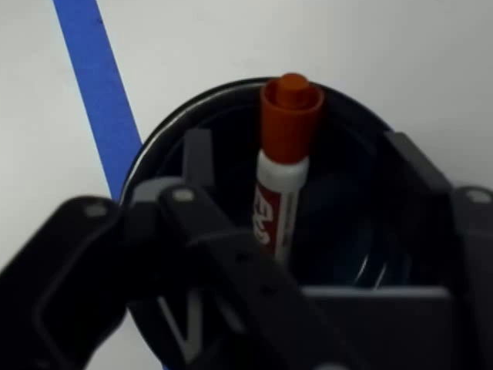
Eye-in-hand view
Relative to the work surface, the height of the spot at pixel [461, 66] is 0 inches.
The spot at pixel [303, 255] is 2 inches above the work surface.
